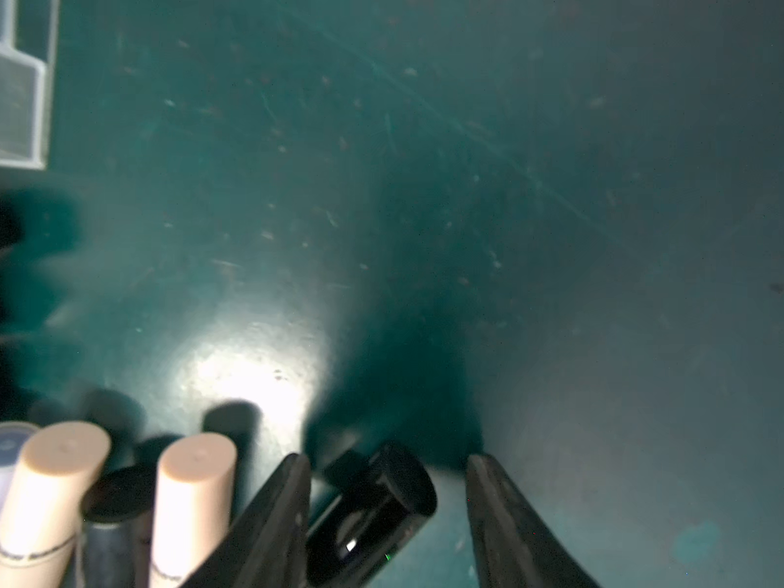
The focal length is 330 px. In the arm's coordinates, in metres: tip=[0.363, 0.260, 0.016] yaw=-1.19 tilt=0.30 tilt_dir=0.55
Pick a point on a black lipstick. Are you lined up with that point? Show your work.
Black lipstick: pixel (373, 508)
Spot straight below the gripper: (382, 474)
Gap right in the picture ≈ -0.002 m
Gap up in the picture ≈ 0.004 m
Picture right, in the arm's axes = (cos(yaw), sin(yaw)) = (cos(-1.19), sin(-1.19)) = (0.372, -0.928)
Picture up, in the arm's axes = (-sin(yaw), cos(yaw)) = (0.928, 0.372)
Move = gap right · picture right + gap up · picture up = -0.002 · (0.372, -0.928) + 0.004 · (0.928, 0.372) = (0.003, 0.003) m
New position = tip + move = (0.363, 0.260) + (0.003, 0.003) = (0.366, 0.263) m
Distance to move = √(0.003² + 0.003²) = 0.004 m
Lined up (within 0.02 m)? 0.004 < 0.02, so yes
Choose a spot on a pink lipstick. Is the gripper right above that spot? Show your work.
Pink lipstick: pixel (191, 499)
Spot straight below the gripper: (382, 474)
Gap right in the picture ≈ -0.050 m
Gap up in the picture ≈ -0.001 m
Picture right, in the arm's axes = (cos(yaw), sin(yaw)) = (cos(-1.19), sin(-1.19)) = (0.372, -0.928)
Picture up, in the arm's axes = (-sin(yaw), cos(yaw)) = (0.928, 0.372)
Move = gap right · picture right + gap up · picture up = -0.050 · (0.372, -0.928) + (-0.001) · (0.928, 0.372) = (-0.020, 0.046) m
New position = tip + move = (0.363, 0.260) + (-0.020, 0.046) = (0.343, 0.306) m
Distance to move = √((-0.020)² + 0.046²) = 0.050 m
Lined up (within 0.02 m)? 0.050 ≥ 0.02, so no
